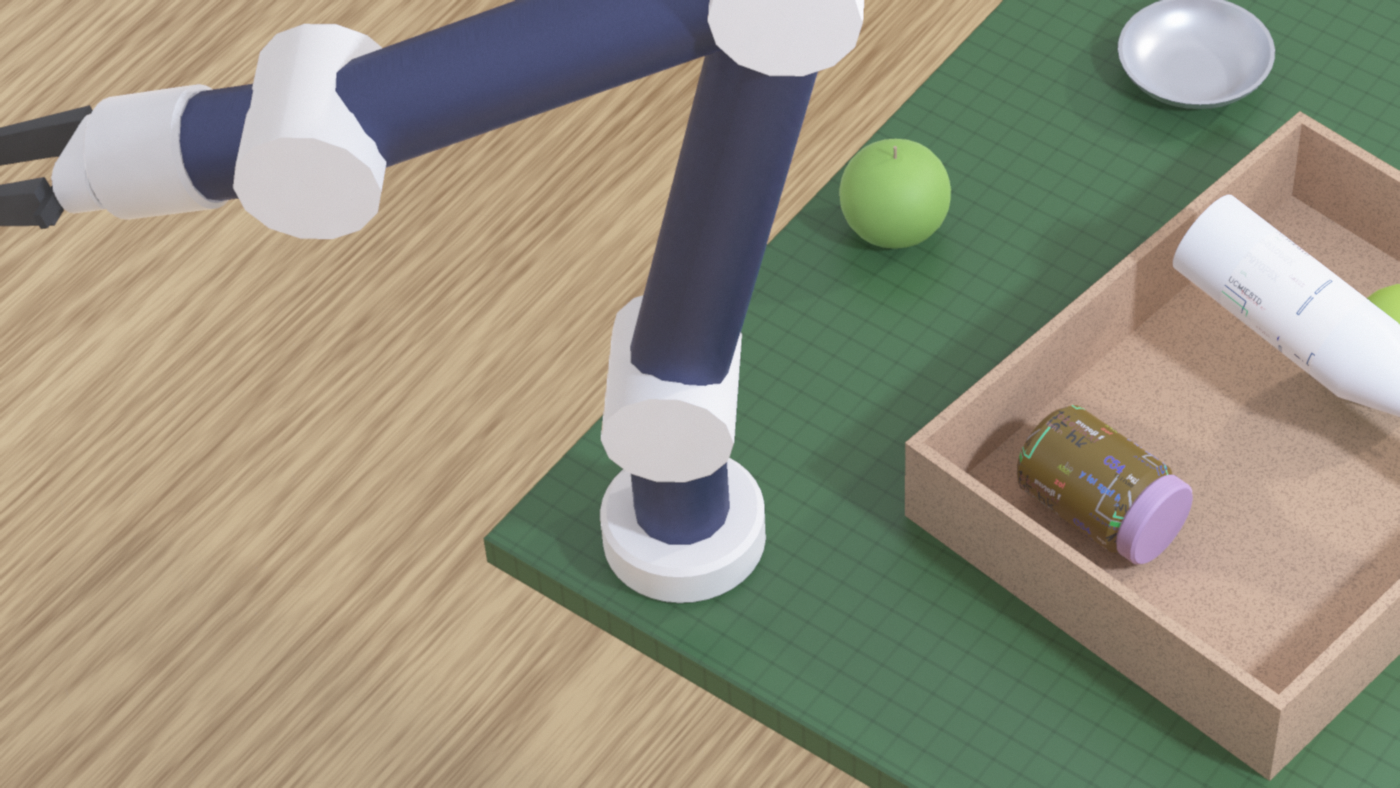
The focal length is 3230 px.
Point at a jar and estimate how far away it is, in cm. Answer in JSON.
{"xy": [1103, 484], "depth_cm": 203.3}
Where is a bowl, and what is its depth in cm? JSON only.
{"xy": [1196, 52], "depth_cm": 236.2}
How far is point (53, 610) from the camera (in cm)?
295.2
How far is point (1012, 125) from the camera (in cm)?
232.8
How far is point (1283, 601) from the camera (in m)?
2.042
